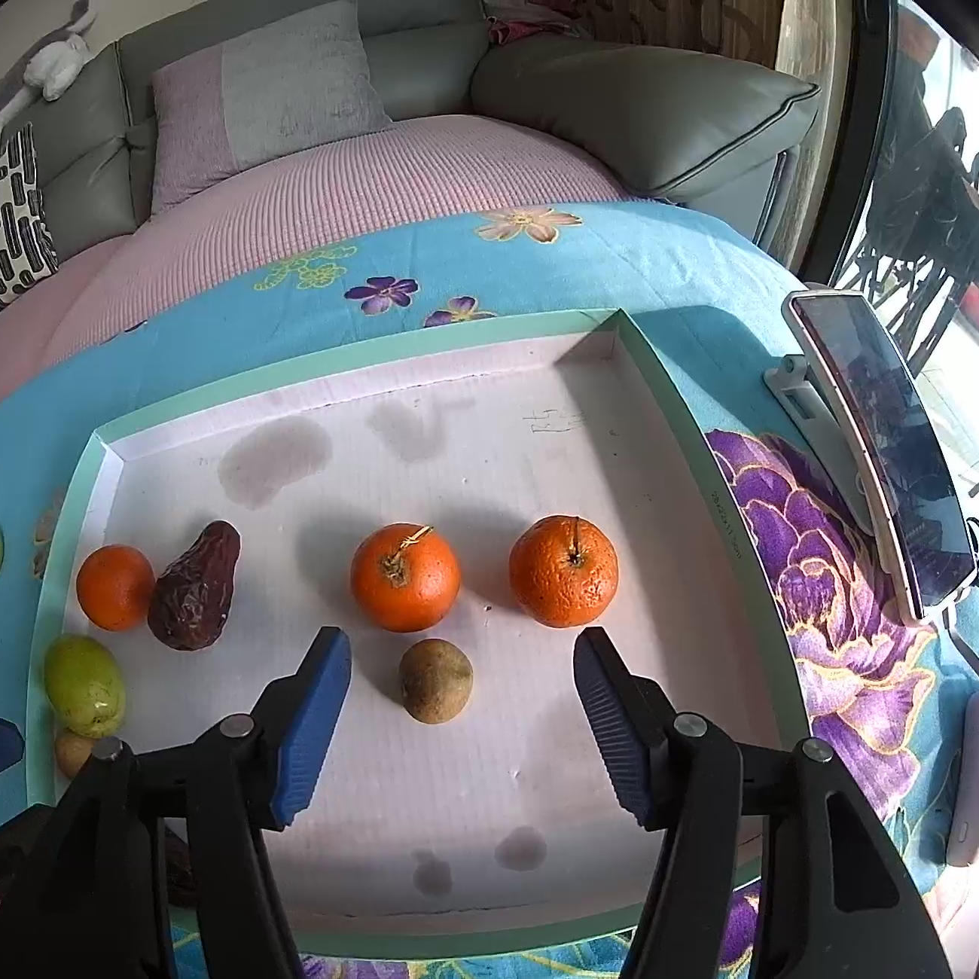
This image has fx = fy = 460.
Measured across, the small brown fruit at (433,671) comes to 2 centimeters.
The actual distance between the larger green fruit at (86,691) and the small brown fruit at (433,671) is close to 14 centimeters.
In camera coordinates, the larger green fruit at (86,691) has a depth of 12 centimeters.
